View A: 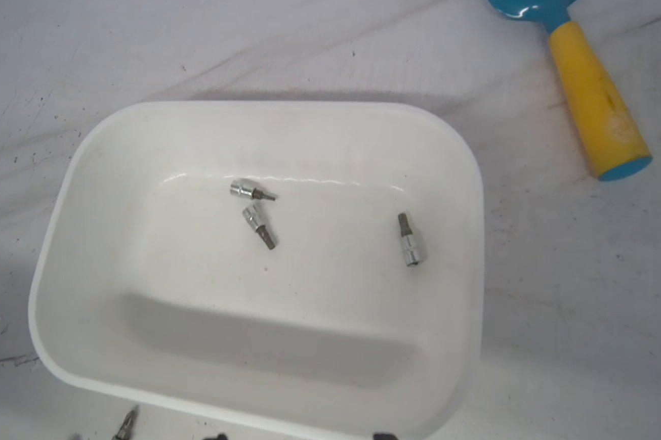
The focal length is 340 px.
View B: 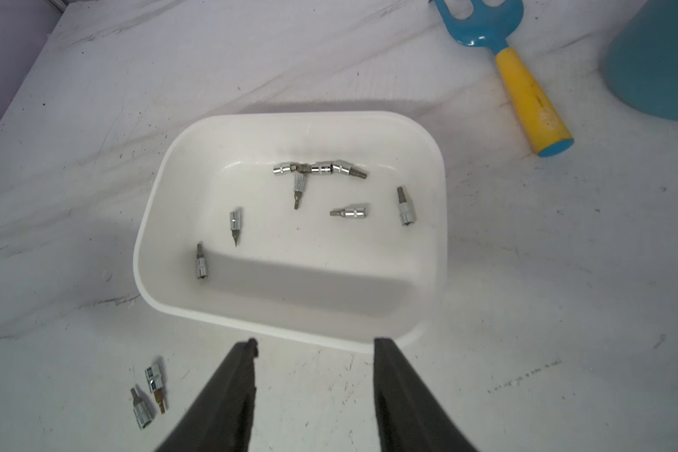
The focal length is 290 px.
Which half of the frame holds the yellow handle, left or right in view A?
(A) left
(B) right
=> (B) right
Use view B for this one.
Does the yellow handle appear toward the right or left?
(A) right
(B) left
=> (A) right
